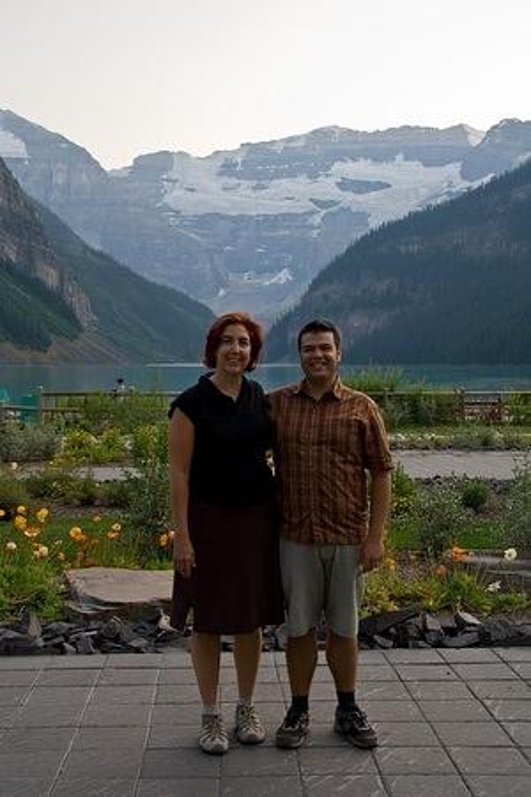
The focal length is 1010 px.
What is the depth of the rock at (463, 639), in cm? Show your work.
Endpoints: (441, 643), (479, 637)
Physical span ≈ 20.9 cm
Span in the image = √((479 − 441)² + (643 − 637)²) = 38 px
Depth = focal length × physical span ÷ span in the image = 1010 × 20.9 ÷ 38 = 555.5 cm
